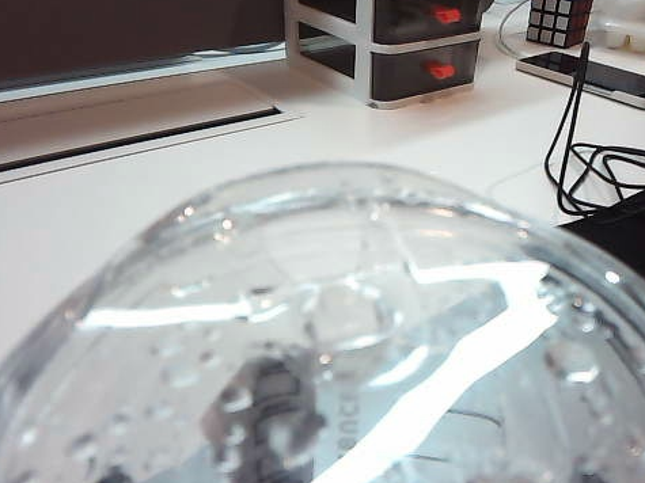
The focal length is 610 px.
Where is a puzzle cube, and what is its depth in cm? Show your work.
Pixel: (558, 10)
Endpoints: (531, 12), (587, 23)
Size in the image = √((587 - 531)² + (23 - 12)²) = 57 px
Real size ≈ 7.2 cm
Distance from the camera = focal length · real size / size in the image = 610 · 7.2 / 57 = 77.1 cm
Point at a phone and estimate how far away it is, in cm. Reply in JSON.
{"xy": [634, 90], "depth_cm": 62.5}
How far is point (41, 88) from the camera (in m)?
0.535
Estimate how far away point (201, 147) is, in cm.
46.2
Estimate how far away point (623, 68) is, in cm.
72.1
